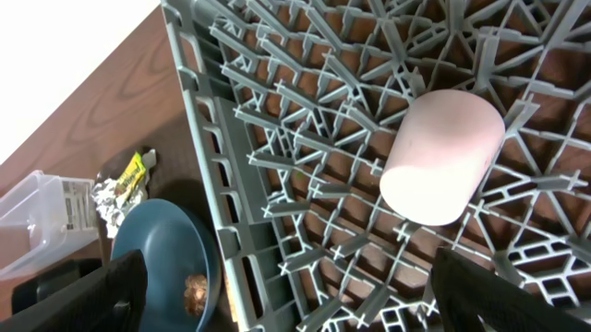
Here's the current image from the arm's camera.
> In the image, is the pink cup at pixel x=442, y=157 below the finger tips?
No
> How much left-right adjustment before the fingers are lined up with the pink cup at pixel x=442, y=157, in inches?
3.9 in right
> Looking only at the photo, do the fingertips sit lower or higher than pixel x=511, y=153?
Lower
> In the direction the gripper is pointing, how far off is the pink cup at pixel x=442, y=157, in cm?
Approximately 11.0 cm
